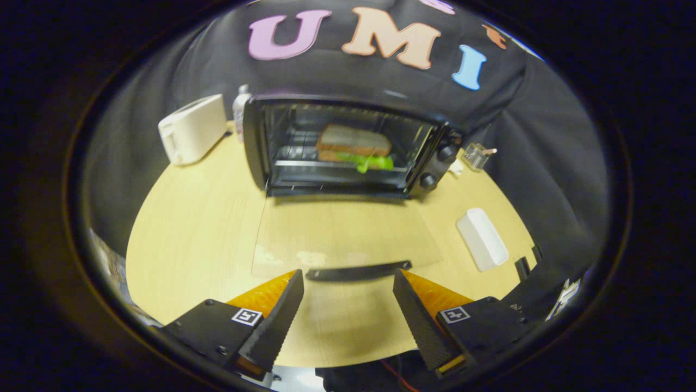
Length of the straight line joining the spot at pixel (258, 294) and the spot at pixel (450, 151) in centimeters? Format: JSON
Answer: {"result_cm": 31.4}
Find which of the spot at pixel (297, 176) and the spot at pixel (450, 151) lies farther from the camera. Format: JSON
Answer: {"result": "spot at pixel (297, 176)"}
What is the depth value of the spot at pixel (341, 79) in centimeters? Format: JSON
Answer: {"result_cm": 49.8}
